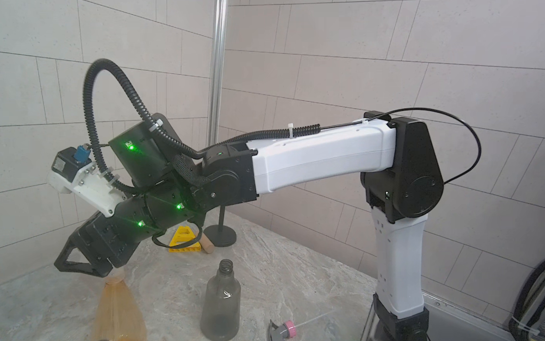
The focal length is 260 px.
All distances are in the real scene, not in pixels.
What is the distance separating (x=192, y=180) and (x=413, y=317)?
0.441 meters

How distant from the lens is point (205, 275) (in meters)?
0.637

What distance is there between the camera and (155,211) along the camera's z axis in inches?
12.44

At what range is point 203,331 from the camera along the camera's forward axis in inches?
18.99

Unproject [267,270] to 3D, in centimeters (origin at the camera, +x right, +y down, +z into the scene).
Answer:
(-1.8, 26.2, 70.1)

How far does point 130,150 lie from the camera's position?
0.288 m

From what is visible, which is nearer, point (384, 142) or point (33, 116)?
point (384, 142)

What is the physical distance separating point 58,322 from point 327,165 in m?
0.563

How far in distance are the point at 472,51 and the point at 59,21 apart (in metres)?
0.884

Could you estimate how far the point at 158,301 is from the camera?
0.531 metres

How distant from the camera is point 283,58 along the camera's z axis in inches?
33.96

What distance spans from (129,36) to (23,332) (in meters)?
0.657

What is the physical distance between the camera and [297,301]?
61.8 cm

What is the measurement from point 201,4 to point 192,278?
768 mm

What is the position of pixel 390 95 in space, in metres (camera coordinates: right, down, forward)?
(0.297, -0.174, 0.737)

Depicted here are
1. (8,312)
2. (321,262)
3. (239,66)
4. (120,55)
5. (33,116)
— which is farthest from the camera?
(239,66)

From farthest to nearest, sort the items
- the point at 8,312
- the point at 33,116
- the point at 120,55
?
the point at 120,55, the point at 33,116, the point at 8,312

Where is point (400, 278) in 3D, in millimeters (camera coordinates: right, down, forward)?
(207, 168, 443)

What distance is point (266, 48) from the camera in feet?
2.902

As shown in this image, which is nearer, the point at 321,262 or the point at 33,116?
the point at 33,116

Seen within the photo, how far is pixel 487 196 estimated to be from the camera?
675 millimetres

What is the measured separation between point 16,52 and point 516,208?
3.617ft
